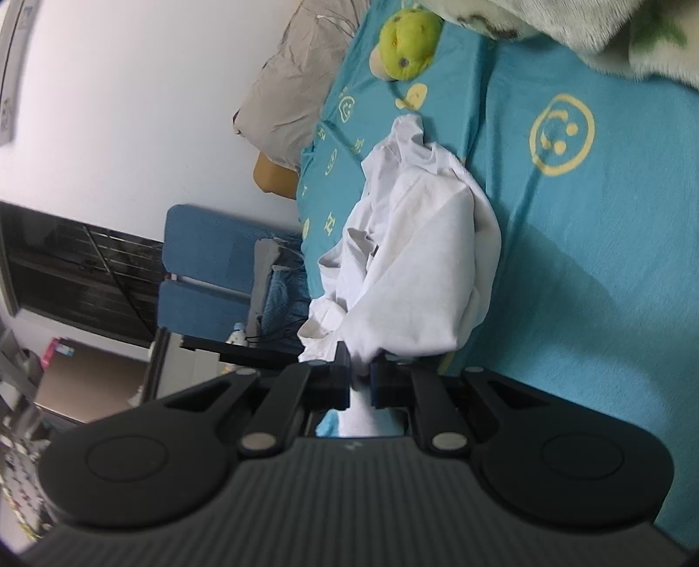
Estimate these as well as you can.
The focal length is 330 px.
(1) What is the depth value of the spot at column 331, row 141 in centimetres?
Solution: roughly 85.6 cm
(2) What is the depth value of the spot at column 359, row 193 in centimetres?
Solution: roughly 57.0 cm
(3) What is the depth value of the green plush toy near column 409, row 36 in centimetres?
Solution: roughly 38.4 cm
(4) What is the depth value of the spot at column 286, row 194 in centimetres?
Solution: roughly 126.0 cm
(5) What is the depth value of the spot at column 180, row 302 in centimetres?
Solution: roughly 158.3 cm
(6) What is the depth value of the spot at column 209, row 295 in centimetres?
Solution: roughly 159.2 cm
(7) The spot at column 324, row 147 is further than the spot at column 397, row 37 by how much in centimetres?
Solution: roughly 51.1 cm
